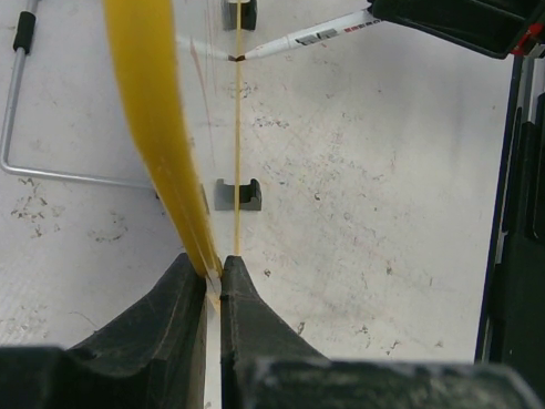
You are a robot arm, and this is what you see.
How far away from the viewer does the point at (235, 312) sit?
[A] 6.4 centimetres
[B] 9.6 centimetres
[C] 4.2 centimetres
[B] 9.6 centimetres

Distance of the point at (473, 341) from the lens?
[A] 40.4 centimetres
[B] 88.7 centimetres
[A] 40.4 centimetres

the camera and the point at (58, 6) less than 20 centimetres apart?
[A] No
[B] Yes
[A] No

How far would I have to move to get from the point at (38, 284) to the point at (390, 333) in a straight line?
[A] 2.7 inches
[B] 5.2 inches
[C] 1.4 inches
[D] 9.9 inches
[D] 9.9 inches

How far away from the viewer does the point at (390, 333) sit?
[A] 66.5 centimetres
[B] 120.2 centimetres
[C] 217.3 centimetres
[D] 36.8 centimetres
[D] 36.8 centimetres

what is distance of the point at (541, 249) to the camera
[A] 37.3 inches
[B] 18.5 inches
[B] 18.5 inches

